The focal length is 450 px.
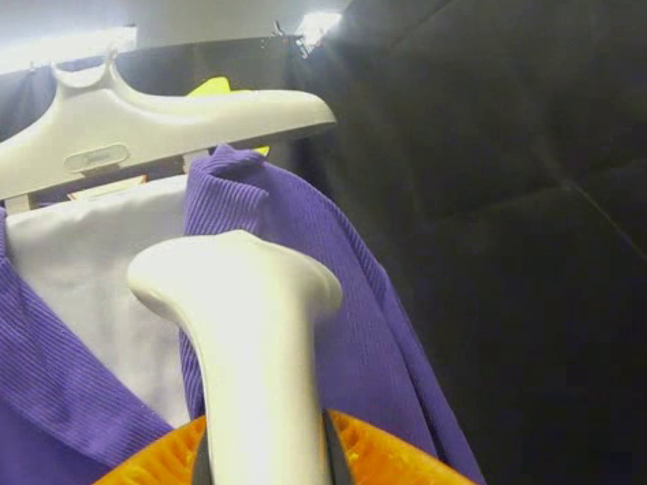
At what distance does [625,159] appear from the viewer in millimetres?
474

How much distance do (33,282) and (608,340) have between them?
67.9 cm

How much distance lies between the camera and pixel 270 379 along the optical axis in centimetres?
12.5

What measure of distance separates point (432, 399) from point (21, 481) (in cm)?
29.7

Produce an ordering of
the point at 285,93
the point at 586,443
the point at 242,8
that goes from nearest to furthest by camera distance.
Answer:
the point at 285,93 → the point at 586,443 → the point at 242,8

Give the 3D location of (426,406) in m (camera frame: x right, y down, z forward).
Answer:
(0.078, 0.139, 0.307)

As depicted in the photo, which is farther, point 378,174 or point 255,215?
point 378,174

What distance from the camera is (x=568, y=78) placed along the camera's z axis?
0.520 metres

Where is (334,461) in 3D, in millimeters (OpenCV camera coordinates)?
(5, 66, 106)

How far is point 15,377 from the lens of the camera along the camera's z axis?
0.673 feet

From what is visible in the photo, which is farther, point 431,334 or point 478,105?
point 431,334

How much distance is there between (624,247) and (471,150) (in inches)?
13.14

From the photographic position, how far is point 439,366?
2.929 ft

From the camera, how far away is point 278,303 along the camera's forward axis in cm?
14.9

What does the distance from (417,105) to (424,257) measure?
13.71 inches

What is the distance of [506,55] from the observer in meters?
0.605

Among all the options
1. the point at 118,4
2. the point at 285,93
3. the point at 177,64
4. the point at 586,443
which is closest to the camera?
the point at 285,93

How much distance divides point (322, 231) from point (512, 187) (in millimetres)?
473

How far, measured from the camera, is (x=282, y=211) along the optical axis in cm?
30.3

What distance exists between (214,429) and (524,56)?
0.685m

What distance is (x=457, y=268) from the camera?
81.3 cm

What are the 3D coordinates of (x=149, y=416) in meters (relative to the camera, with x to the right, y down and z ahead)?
(-0.101, 0.122, 0.237)

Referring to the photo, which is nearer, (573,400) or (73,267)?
(73,267)
